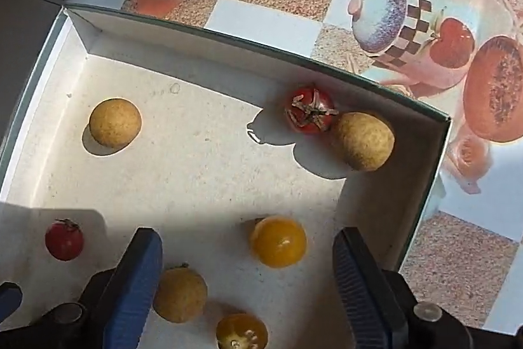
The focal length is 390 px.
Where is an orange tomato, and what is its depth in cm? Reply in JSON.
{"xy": [279, 240], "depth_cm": 15.5}
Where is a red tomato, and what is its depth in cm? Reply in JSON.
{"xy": [308, 108], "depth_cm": 16.6}
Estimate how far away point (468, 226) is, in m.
0.15
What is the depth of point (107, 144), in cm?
19.3
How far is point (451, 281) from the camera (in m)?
0.15
